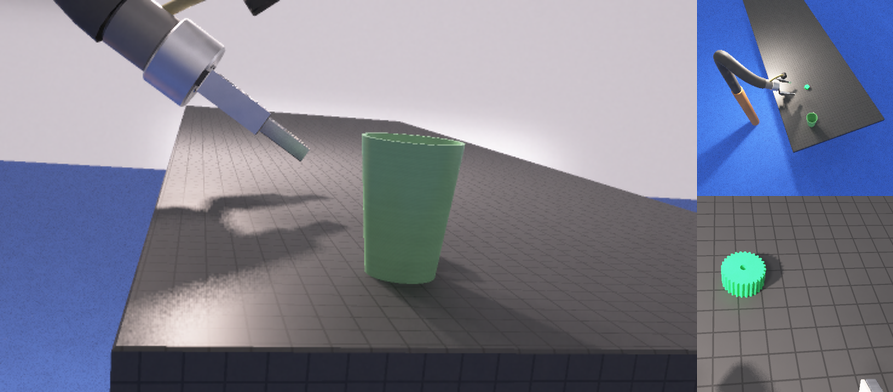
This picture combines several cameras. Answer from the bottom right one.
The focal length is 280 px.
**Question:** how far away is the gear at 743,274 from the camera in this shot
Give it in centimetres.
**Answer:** It's 23.4 centimetres away.

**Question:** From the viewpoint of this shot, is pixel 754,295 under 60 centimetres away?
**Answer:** yes

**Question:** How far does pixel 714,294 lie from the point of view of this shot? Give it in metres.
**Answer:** Approximately 0.239 metres.

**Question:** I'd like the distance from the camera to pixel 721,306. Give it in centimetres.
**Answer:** I'd estimate 23.3 centimetres.

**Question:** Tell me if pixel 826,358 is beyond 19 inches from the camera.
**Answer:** no

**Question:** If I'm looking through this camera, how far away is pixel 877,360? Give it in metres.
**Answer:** That's 0.228 metres.

